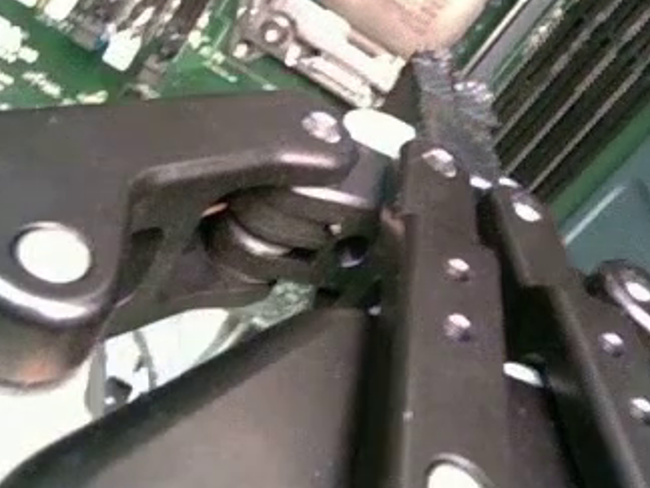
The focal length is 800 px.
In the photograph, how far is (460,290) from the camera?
0.289ft

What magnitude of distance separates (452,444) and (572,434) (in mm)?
24

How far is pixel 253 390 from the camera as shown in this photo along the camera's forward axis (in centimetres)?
7.2

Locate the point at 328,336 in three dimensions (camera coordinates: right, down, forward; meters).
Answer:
(0.000, 0.009, 0.083)

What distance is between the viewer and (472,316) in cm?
8.4

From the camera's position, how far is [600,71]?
0.230 metres

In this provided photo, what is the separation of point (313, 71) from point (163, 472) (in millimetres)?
187

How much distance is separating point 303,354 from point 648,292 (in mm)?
63

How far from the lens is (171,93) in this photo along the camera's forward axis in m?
0.252

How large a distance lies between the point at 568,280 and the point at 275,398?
0.170ft

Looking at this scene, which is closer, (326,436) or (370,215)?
(326,436)

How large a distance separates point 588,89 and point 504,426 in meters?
0.184

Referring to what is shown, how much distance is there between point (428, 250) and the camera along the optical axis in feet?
0.304

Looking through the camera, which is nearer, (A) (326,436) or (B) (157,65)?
(A) (326,436)

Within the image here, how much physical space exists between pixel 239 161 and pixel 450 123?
2.14 inches

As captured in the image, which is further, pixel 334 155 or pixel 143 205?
pixel 334 155

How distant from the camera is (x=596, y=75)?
0.757ft

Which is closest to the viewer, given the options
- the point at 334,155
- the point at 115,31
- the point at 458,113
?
the point at 334,155

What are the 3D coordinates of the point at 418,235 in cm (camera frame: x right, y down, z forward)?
(1.1, -0.1, 9.4)

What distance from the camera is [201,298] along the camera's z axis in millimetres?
107

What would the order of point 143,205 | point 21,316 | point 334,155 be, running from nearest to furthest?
point 21,316, point 143,205, point 334,155

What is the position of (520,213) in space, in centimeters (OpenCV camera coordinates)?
(3.0, -0.5, 12.1)

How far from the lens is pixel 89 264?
71 millimetres
